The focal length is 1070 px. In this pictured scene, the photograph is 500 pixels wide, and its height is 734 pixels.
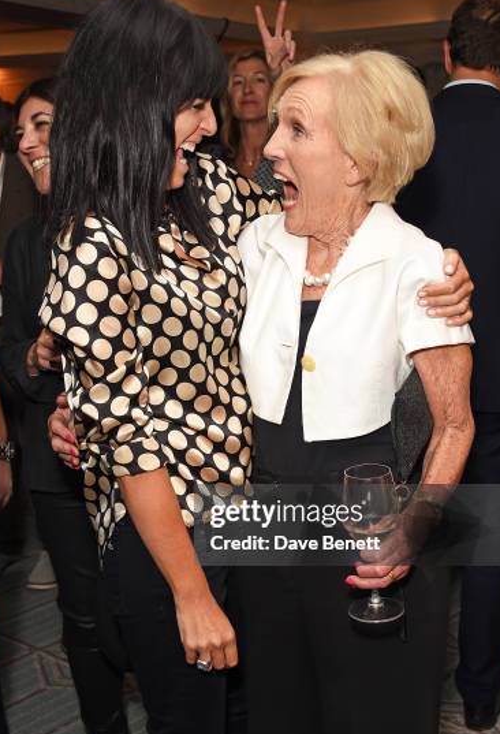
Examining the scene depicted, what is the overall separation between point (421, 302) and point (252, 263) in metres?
0.34

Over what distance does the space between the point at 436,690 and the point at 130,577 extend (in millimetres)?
591

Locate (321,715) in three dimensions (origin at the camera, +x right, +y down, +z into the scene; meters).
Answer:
(0.13, 0.65, 1.99)

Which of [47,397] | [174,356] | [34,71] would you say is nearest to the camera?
[174,356]

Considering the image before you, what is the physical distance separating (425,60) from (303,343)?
40.7 ft

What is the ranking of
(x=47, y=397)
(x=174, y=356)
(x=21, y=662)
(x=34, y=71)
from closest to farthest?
(x=174, y=356), (x=47, y=397), (x=21, y=662), (x=34, y=71)

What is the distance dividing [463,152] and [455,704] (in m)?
1.58

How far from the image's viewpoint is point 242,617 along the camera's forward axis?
1.98 metres

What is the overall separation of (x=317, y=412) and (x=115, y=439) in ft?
1.21

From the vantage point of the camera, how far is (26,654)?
3483mm

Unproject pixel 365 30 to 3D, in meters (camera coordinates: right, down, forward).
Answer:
(1.47, -4.28, 13.66)

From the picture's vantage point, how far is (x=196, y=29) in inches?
66.8

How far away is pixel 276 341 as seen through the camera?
6.04ft

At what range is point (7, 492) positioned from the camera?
2594 millimetres

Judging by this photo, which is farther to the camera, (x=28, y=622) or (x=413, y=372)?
(x=28, y=622)

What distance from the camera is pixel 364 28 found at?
13857mm

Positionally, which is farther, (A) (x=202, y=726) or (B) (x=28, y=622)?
(B) (x=28, y=622)

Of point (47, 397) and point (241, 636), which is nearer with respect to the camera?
point (241, 636)

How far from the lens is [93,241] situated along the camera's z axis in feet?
5.24

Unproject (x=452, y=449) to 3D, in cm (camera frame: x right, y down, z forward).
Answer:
(35, 14, 182)

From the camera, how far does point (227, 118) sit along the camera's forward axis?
4307 mm

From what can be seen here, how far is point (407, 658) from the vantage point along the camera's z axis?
6.13 ft

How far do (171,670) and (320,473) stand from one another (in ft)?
1.37
